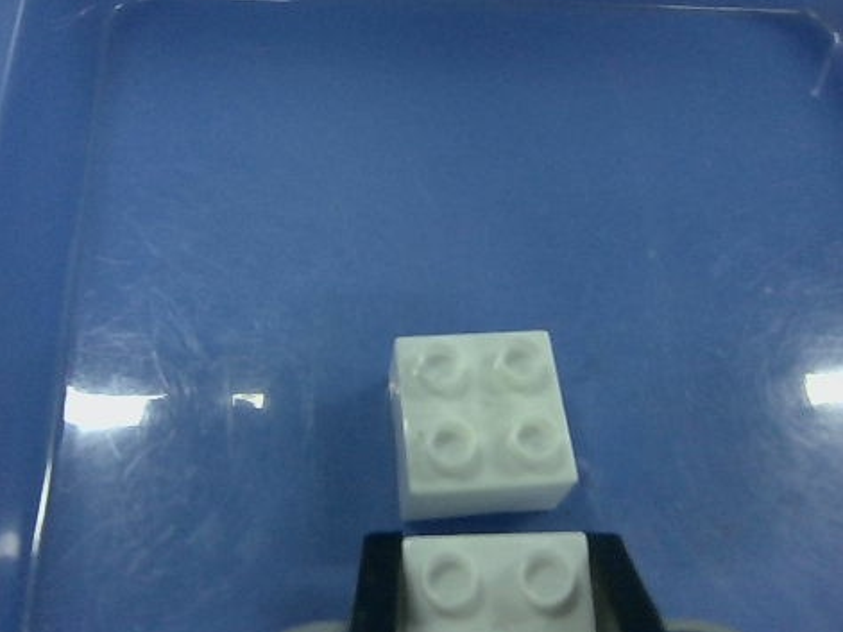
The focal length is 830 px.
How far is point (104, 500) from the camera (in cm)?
16.4
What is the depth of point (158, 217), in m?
0.198
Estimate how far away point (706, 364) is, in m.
0.195
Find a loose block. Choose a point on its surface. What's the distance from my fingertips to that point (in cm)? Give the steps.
Where the fingertips would meet: pixel (492, 586), depth ~ 16.0 cm
Loose block: pixel (484, 421), depth ~ 16.1 cm
Forward = object depth - fingertip depth = 16.1 - 16.0 = 0.1 cm
Right of the fingertips ~ -0.2 cm
Down from the fingertips ~ -3.2 cm
Total distance = sqrt(forward**2 + right**2 + down**2) = sqrt(0.1**2 + (-0.2)**2 + (-3.2)**2) = 3.2 cm
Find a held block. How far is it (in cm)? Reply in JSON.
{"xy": [494, 629], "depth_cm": 14.3}
